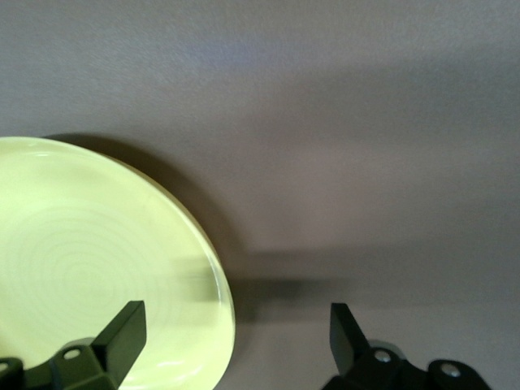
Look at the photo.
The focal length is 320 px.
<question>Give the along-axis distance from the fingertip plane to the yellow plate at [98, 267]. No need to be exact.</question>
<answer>15 mm.</answer>
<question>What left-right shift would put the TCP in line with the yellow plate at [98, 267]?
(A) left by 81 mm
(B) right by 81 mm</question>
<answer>(A) left by 81 mm</answer>
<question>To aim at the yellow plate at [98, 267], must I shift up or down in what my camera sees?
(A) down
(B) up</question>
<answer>(B) up</answer>
